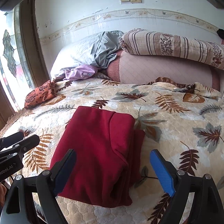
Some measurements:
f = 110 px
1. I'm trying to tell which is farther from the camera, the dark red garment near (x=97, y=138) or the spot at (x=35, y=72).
The farther one is the spot at (x=35, y=72).
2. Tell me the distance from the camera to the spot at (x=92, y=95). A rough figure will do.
It's 53 centimetres away.
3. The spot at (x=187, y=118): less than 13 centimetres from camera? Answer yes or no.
No.
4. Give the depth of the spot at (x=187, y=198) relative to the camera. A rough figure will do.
I'd say 4 centimetres.
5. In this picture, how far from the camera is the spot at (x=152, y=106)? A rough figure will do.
It's 40 centimetres away.
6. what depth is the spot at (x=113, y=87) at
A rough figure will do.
About 59 centimetres.
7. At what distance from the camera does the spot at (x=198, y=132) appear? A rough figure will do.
Roughly 27 centimetres from the viewpoint.
